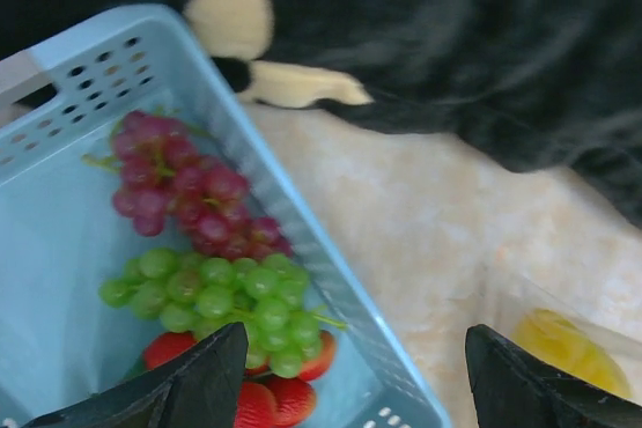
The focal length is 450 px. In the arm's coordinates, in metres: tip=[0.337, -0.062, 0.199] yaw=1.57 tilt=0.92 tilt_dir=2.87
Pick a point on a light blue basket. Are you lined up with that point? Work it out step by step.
Light blue basket: at (377, 353)
Spot straight below the gripper: (292, 311)
Gap right in the picture ≈ 0.059 m
Gap up in the picture ≈ -0.030 m
Picture right, in the arm's axes = (cos(yaw), sin(yaw)) = (cos(1.57), sin(1.57)) = (0.001, 1.000)
Picture up, in the arm's axes = (-sin(yaw), cos(yaw)) = (-1.000, 0.001)
Move = gap right × picture right + gap up × picture up = 0.059 × (0.001, 1.000) + (-0.030) × (-1.000, 0.001) = (0.030, 0.059) m
New position = tip + move = (0.337, -0.062) + (0.030, 0.059) = (0.367, -0.003) m
Length of the move = √(0.030² + 0.059²) = 0.066 m
Lined up (within 0.02 m)? 0.066 ≥ 0.02, so no
